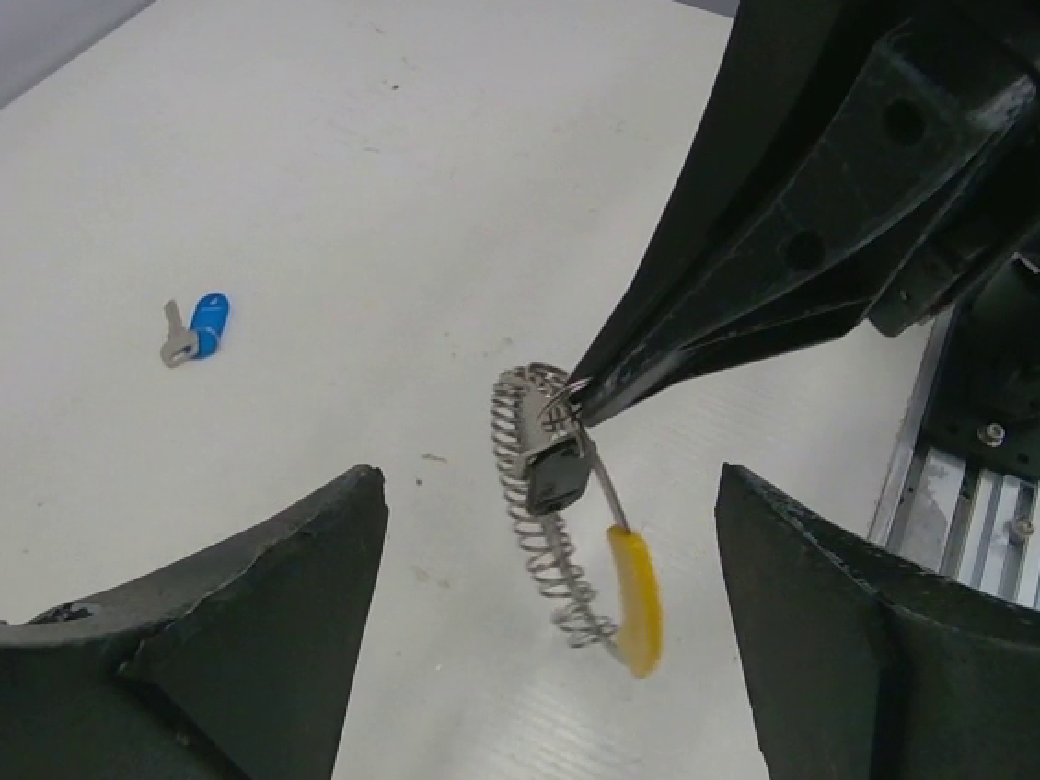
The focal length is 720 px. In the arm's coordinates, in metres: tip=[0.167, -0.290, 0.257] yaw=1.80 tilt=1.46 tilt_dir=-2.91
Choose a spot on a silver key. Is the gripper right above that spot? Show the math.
Silver key: pixel (181, 343)
Where the gripper would land: (545, 695)
Offset right in the picture ≈ -0.231 m
Offset up in the picture ≈ 0.198 m
Picture right, in the arm's axes = (cos(yaw), sin(yaw)) = (cos(1.80), sin(1.80)) = (-0.227, 0.974)
Picture up, in the arm's axes = (-sin(yaw), cos(yaw)) = (-0.974, -0.227)
Move = offset right × picture right + offset up × picture up = -0.231 × (-0.227, 0.974) + 0.198 × (-0.974, -0.227) = (-0.140, -0.270) m
Goal = tip + move = (0.167, -0.290) + (-0.140, -0.270) = (0.027, -0.560) m
Length of the move = √((-0.140)² + (-0.270)²) = 0.304 m
Lined up (within 0.02 m)? 0.304 ≥ 0.02, so no
